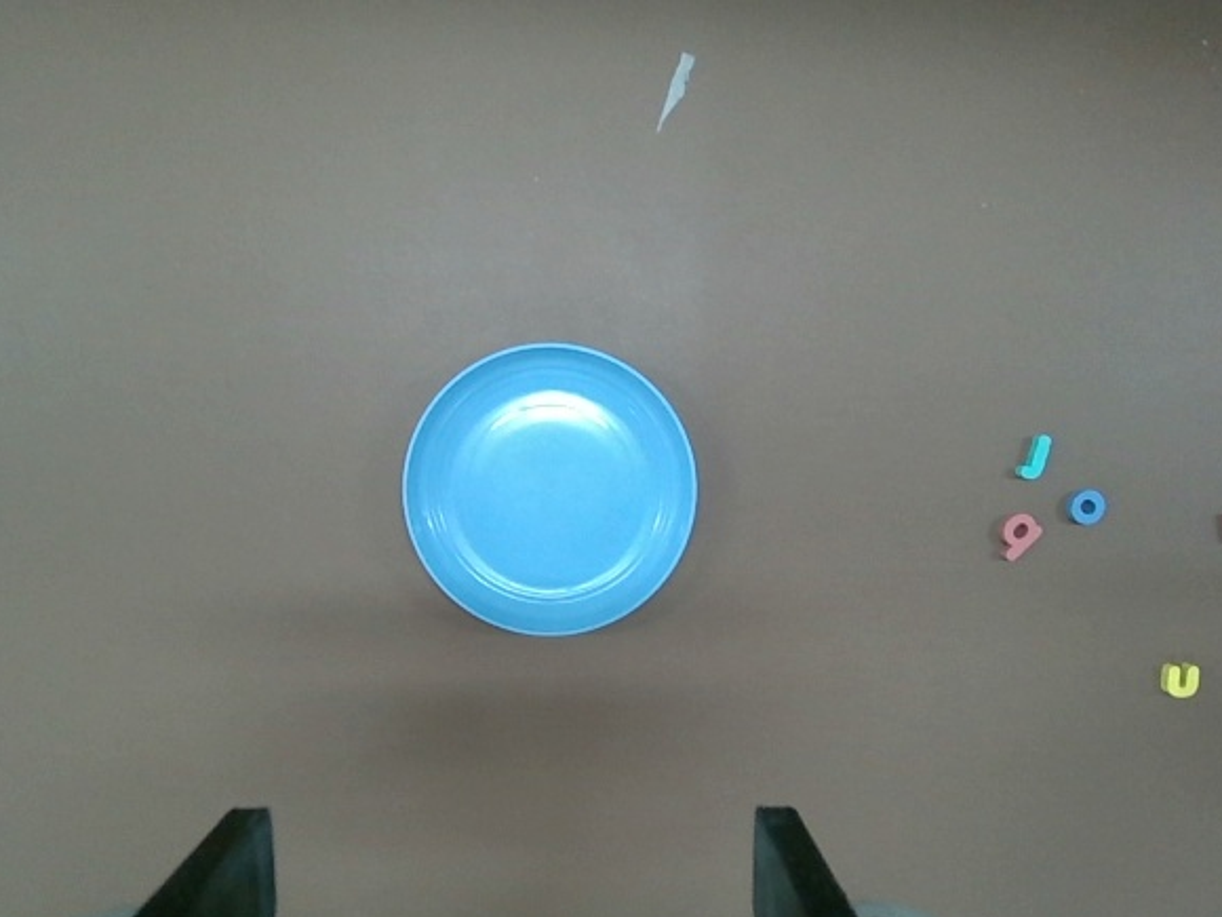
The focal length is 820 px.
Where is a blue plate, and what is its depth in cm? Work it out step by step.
Location: (550, 492)
Endpoints: (403, 490), (696, 490)
Size in the image = 696 − 403 = 293 px
Physical size ≈ 19.8 cm
Depth = focal length × physical size / size in the image = 820 × 19.8 / 293 = 55.4 cm
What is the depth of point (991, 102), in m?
0.556
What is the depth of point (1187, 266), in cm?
57.2
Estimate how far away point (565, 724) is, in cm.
59.2
